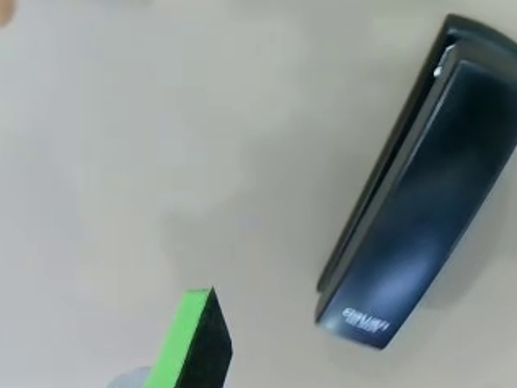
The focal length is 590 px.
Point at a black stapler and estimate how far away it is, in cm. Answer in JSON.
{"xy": [472, 103], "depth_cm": 16.2}
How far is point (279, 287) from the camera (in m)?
0.240
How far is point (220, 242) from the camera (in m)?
0.237
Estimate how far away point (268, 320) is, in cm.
24.5
